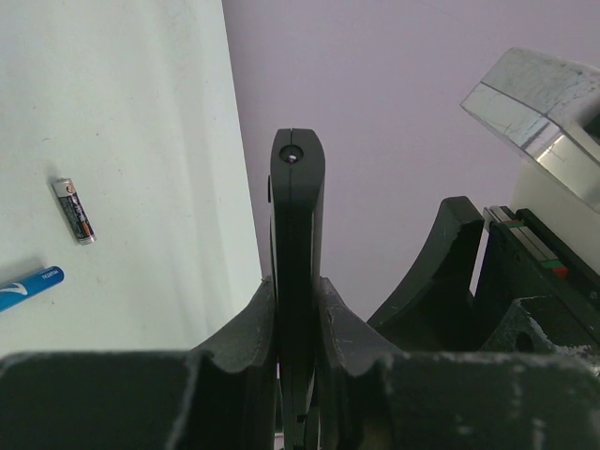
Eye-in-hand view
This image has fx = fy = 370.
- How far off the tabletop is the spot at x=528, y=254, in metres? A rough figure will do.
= 0.23
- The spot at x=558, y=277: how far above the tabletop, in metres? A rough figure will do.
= 0.24
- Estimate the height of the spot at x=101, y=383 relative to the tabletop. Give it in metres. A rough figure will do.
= 0.15
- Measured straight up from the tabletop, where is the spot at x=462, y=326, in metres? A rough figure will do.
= 0.22
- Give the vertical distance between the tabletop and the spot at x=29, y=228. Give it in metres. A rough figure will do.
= 0.00
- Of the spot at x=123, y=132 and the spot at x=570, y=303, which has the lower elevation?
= spot at x=123, y=132
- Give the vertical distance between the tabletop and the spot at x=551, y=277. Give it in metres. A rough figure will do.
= 0.23
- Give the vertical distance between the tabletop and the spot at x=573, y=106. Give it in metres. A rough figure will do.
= 0.23
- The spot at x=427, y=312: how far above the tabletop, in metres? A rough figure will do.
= 0.21
